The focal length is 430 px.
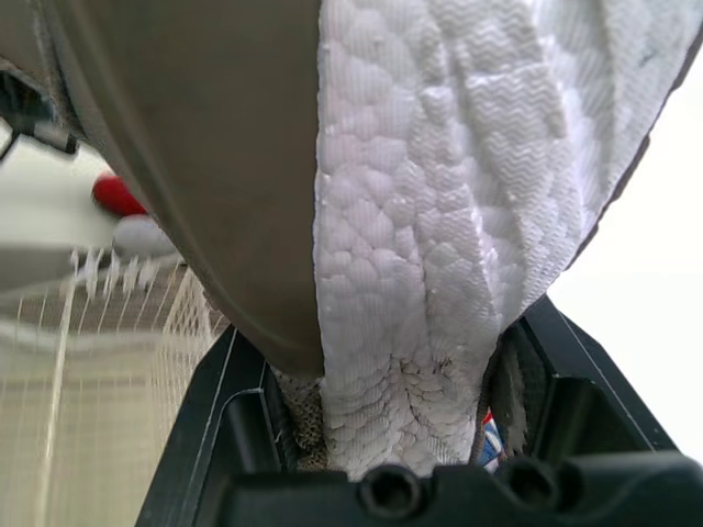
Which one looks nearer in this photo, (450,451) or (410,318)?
(410,318)

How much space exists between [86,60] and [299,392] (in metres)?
0.061

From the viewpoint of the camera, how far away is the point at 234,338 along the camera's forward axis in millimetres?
72

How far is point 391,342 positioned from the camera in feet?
0.216

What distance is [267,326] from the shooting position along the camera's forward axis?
0.065m

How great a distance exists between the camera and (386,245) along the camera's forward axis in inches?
2.29

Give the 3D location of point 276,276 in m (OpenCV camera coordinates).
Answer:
(-0.011, 0.002, 0.061)

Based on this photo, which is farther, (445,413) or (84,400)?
(84,400)

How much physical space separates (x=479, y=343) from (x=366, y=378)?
1.9 centimetres

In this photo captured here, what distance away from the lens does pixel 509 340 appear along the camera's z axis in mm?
72

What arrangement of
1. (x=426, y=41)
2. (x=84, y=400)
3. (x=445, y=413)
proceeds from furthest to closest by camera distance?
1. (x=84, y=400)
2. (x=445, y=413)
3. (x=426, y=41)

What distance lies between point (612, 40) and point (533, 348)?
46mm

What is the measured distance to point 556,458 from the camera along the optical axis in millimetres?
65

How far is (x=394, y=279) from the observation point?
59mm

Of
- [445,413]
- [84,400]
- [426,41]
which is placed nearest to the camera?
[426,41]

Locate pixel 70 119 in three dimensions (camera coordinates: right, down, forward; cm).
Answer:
(-4.8, -2.4, 7.3)

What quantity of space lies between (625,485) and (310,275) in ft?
0.159

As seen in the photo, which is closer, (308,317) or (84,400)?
(308,317)

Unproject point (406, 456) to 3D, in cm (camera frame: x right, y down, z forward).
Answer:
(1.1, 4.0, 8.7)

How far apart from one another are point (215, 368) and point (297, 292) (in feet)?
0.064

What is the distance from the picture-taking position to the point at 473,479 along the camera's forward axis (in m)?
0.053

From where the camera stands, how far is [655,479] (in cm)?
5.3

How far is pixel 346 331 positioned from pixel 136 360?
0.423 metres
